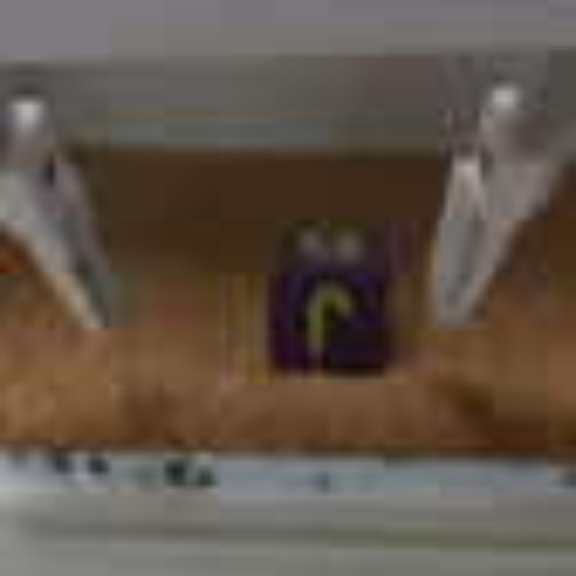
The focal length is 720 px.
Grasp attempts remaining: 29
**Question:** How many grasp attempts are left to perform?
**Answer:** There are 29 grasp attempts remaining.

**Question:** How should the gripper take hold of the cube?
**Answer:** Close the jaws on opposite sides.

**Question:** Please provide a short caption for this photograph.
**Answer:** Purple cube with yellow markings between gripper jaws

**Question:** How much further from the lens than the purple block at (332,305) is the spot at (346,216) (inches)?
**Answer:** 5.6

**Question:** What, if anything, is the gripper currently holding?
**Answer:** The gripper is not holding anything.

